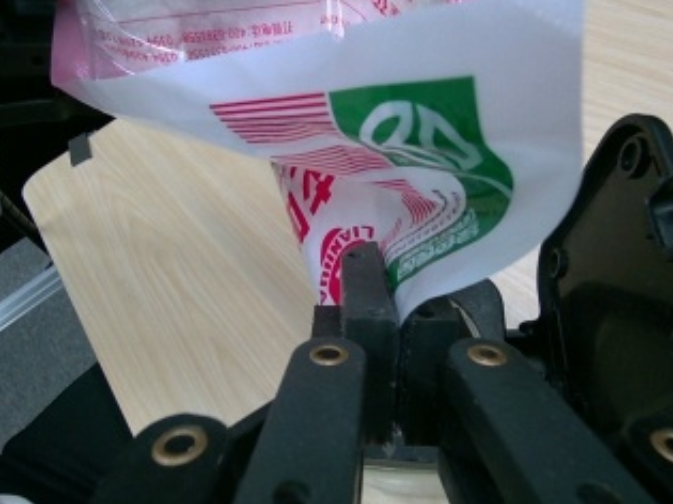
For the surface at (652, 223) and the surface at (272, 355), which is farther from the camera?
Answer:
the surface at (272, 355)
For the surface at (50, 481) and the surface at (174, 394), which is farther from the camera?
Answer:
the surface at (50, 481)
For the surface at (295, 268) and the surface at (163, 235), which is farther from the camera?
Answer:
the surface at (163, 235)
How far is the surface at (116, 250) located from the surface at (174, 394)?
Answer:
14.3 cm
